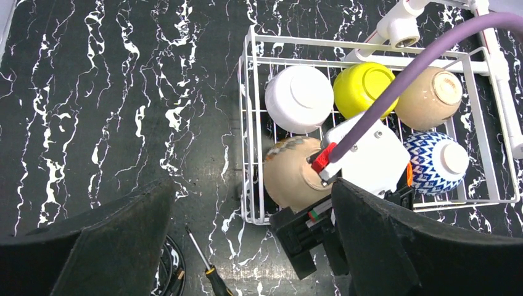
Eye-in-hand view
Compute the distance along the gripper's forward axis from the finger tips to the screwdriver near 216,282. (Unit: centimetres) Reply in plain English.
2.0 centimeters in the pointing direction.
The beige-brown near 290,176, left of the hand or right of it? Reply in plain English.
My answer: right.
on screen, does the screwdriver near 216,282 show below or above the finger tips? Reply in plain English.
In the 2D image, the screwdriver near 216,282 is below the finger tips.
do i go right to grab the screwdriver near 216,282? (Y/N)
N
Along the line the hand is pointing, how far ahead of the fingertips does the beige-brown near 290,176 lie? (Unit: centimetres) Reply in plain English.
It's 11.7 centimeters.
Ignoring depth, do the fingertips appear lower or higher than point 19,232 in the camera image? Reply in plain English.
In the camera image, the fingertips appear higher than point 19,232.
